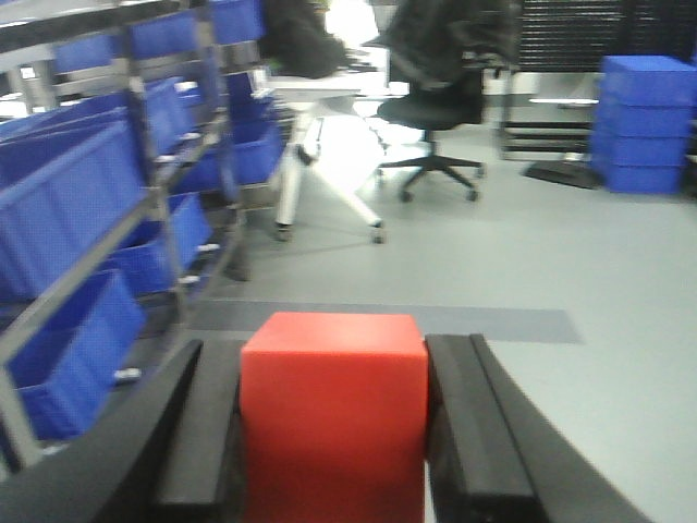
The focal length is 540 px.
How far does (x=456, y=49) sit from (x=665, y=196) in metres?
1.30

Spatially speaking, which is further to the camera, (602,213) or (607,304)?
(602,213)

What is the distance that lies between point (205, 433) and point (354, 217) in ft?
8.74

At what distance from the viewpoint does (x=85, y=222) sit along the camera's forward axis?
99.5cm

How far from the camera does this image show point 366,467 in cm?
9.4

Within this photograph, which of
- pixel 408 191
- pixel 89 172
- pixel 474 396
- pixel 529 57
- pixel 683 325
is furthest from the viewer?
pixel 529 57

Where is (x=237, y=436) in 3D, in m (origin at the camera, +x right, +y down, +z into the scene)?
(-0.016, 0.033, 0.089)

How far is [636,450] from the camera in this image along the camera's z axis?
137.1 centimetres

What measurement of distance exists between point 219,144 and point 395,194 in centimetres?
126.3

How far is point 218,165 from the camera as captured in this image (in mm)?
2071

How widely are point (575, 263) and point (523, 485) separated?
7.717 ft

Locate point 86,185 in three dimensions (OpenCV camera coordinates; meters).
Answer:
(-0.466, -0.099, 1.007)

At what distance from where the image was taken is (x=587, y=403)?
1520mm

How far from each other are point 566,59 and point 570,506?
3.76 meters

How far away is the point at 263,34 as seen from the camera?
6.802ft

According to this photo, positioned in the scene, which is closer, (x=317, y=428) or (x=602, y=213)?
(x=317, y=428)

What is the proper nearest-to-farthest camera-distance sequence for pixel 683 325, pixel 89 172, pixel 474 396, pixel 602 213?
pixel 474 396 < pixel 89 172 < pixel 683 325 < pixel 602 213

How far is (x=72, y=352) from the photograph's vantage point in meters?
1.15

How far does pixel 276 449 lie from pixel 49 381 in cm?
114.7

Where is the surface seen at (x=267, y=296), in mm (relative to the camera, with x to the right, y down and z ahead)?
(-271, 228, 2098)

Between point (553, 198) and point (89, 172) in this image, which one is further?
point (553, 198)

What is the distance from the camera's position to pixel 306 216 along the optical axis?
2.78 metres

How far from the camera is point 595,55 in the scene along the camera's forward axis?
331.1 cm
